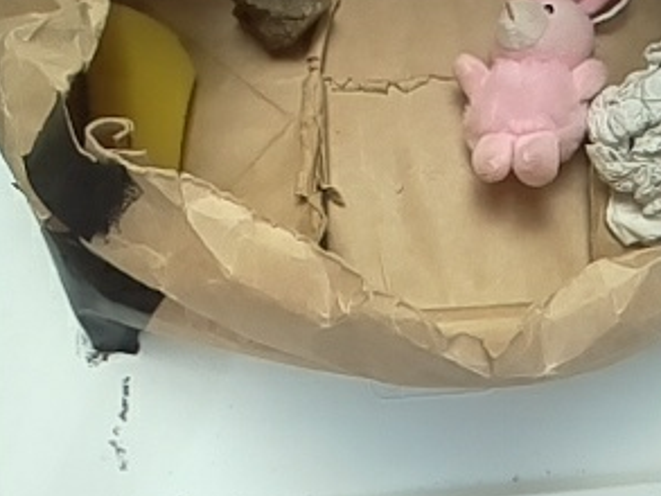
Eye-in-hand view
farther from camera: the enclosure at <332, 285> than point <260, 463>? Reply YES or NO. NO
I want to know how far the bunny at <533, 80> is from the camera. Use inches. 10.7 inches
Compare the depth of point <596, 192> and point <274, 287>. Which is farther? Point <596, 192>
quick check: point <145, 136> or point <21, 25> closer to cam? Point <21, 25>
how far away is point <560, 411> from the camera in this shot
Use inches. 10.9 inches
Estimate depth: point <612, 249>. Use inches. 11.1 inches
